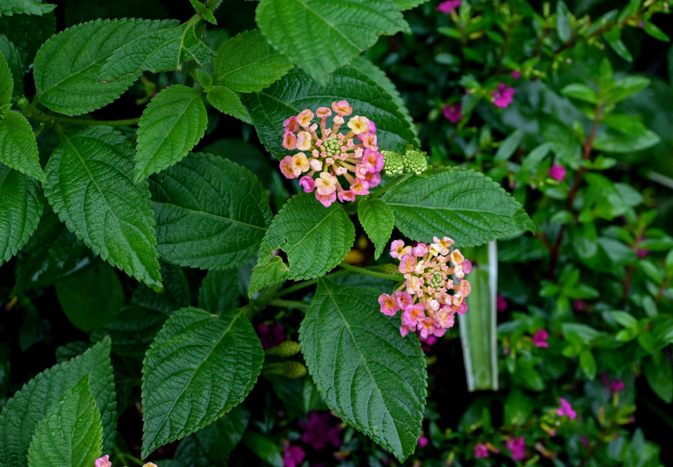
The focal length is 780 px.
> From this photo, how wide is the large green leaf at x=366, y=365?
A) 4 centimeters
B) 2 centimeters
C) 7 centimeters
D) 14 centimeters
A)
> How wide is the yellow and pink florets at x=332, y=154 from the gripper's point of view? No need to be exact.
4 centimeters
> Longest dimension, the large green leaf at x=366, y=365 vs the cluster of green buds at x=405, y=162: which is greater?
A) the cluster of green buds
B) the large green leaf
B)
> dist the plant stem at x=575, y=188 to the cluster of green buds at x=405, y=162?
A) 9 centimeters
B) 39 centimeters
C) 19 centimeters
C)
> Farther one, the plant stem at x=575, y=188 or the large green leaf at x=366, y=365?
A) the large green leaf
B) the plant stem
B)
